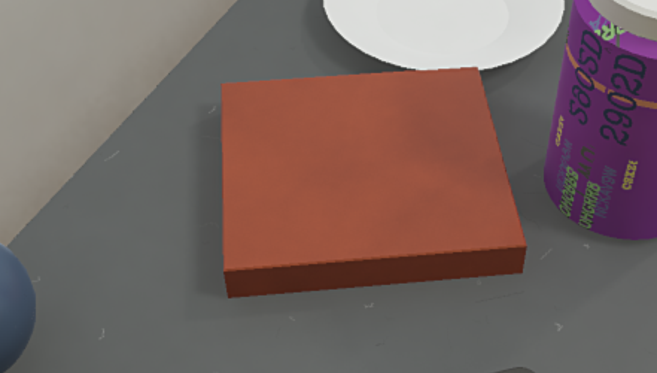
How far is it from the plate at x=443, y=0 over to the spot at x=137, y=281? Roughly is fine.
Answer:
About 28 centimetres.
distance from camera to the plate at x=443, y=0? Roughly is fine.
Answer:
About 68 centimetres.
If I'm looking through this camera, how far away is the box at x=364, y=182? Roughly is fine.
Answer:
About 54 centimetres.
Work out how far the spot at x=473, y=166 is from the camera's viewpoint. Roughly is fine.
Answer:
About 54 centimetres.
